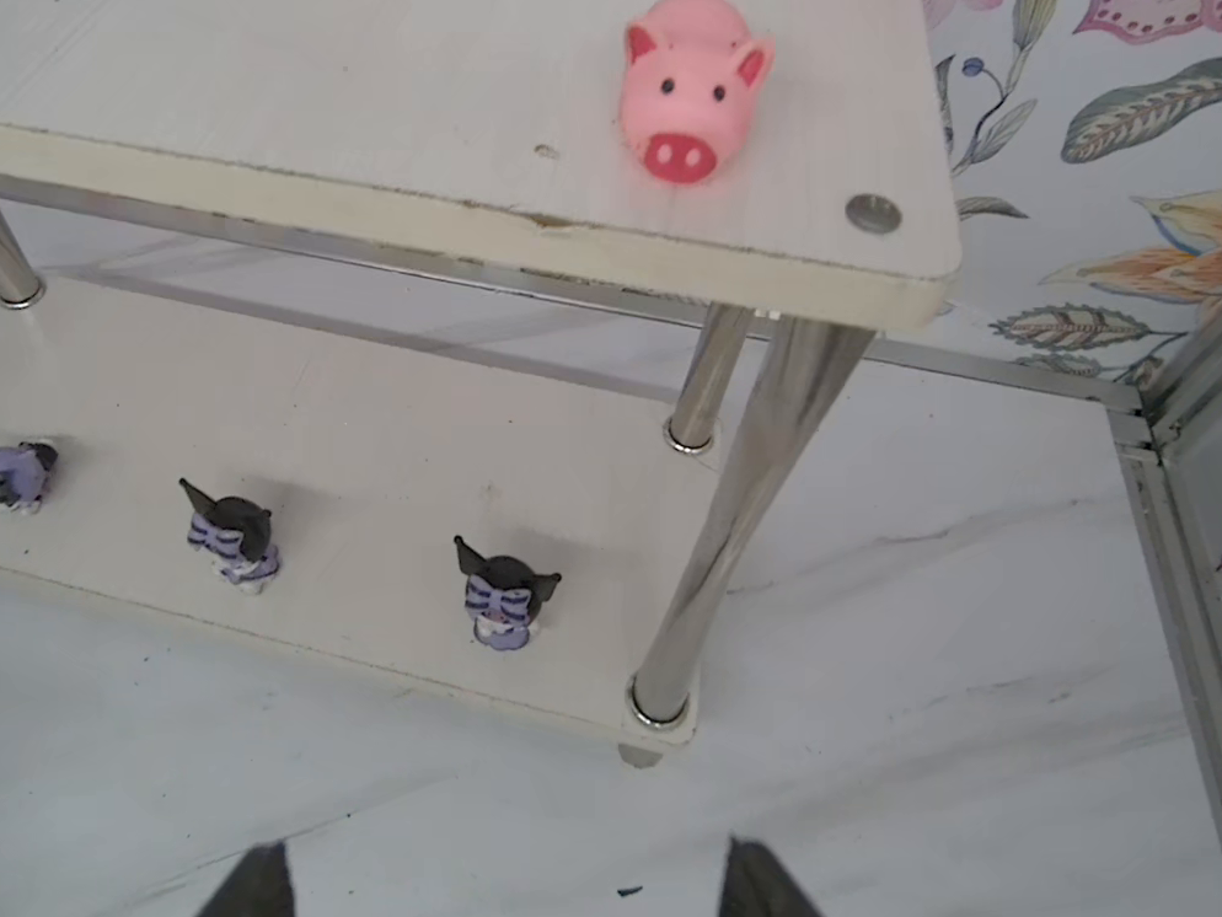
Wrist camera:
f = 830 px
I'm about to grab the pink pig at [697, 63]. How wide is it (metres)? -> 0.035 metres
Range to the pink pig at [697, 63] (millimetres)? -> 179 millimetres
